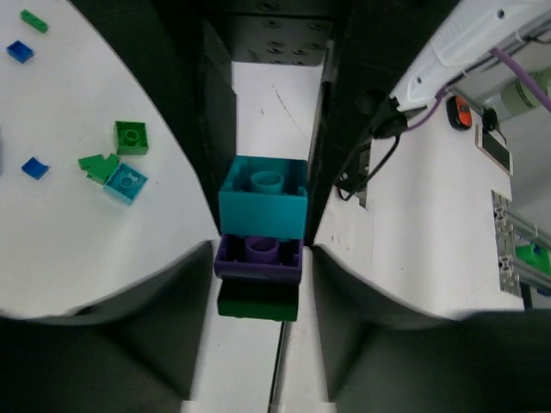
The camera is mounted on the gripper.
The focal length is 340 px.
Question: Please tell me the depth of pixel (164,274) as seen from the camera. Tell me briefly.
Answer: Pixel (164,274) sits about 4.1 inches away.

Question: camera to the purple brick at pixel (258,255) distance pls
Tell me briefly.
Answer: Looks like 4.9 inches.

Question: How far is pixel (436,284) from where the picture was taken? Tell me briefly.
Answer: Roughly 24.0 inches.

Question: What is the distance between the camera and pixel (427,49)? Tell me briefly.
Answer: It's roughly 14.3 inches from the lens.

Question: What's farther from the viewpoint: pixel (376,313) or pixel (531,155)? Tell me briefly.
Answer: My answer is pixel (531,155).

Question: Depth-wise, which is further back, pixel (336,16) or pixel (406,153)? Tell me briefly.
Answer: My answer is pixel (406,153).

